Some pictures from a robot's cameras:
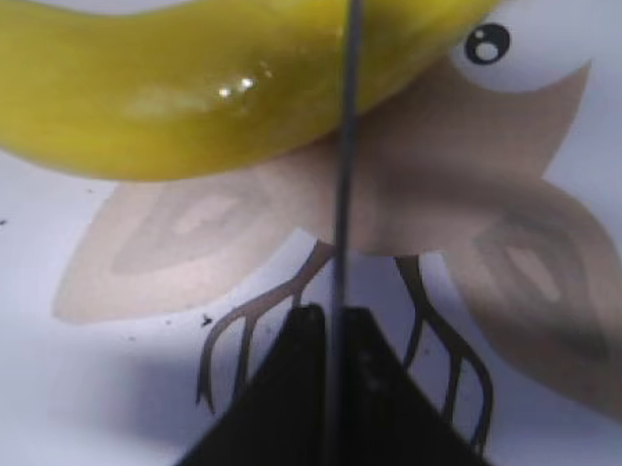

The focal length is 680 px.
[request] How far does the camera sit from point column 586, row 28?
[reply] It's roughly 6.2 inches from the lens.
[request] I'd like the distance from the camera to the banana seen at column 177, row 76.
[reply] The depth is 5.0 inches.
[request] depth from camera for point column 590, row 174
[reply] Estimated at 6.3 inches.
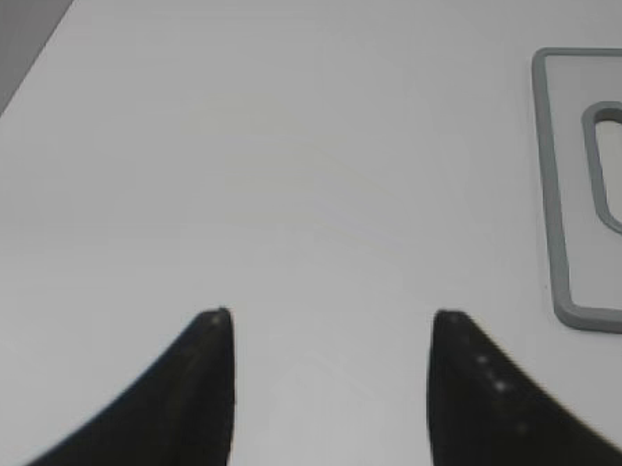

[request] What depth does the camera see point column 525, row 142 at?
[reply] The depth is 17.6 inches.
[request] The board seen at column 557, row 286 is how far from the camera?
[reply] Looks like 14.7 inches.
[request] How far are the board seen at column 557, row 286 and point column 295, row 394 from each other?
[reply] Around 6.0 inches, point to point.
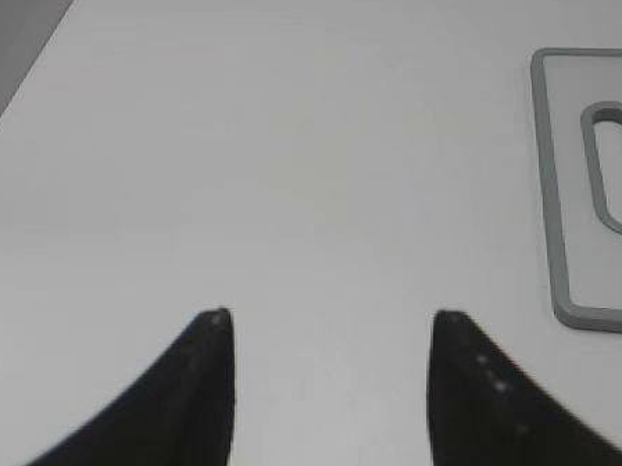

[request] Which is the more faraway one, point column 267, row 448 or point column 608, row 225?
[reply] It would be point column 608, row 225.
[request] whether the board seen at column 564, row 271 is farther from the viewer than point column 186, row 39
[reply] No.
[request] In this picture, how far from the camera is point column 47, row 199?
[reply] It's roughly 17.9 inches from the lens.
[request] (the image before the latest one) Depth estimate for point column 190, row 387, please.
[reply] Approximately 3.6 inches.
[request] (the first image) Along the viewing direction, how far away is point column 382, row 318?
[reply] It's 6.3 inches away.
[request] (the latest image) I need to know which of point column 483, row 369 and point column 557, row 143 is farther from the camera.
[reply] Point column 557, row 143 is deeper.
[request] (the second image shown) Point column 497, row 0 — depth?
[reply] 21.2 inches.
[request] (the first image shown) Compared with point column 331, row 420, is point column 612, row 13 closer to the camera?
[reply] No.
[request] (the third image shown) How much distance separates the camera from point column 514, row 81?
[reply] Point column 514, row 81 sits about 19.0 inches away.
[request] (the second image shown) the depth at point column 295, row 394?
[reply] I'd estimate 14.1 inches.
